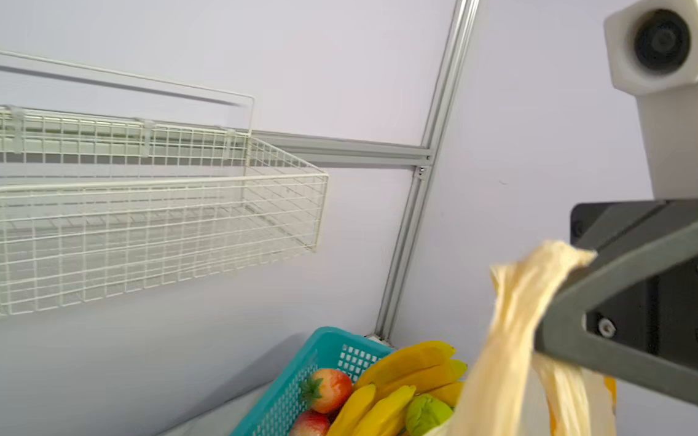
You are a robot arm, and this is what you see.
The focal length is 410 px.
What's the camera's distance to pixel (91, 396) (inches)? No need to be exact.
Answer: Pixel (91, 396) has a depth from the camera of 20 in.
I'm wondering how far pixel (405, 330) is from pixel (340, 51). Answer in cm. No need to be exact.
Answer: The 3D distance between pixel (340, 51) and pixel (405, 330) comes to 58 cm.
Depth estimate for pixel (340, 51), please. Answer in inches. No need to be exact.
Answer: Measured from the camera, pixel (340, 51) is 24 in away.
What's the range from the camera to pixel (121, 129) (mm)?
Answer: Along the camera's viewing axis, pixel (121, 129) is 413 mm out.
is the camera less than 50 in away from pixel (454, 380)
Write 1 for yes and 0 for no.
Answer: 1
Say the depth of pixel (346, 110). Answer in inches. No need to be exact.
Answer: The distance from the camera to pixel (346, 110) is 25 in.
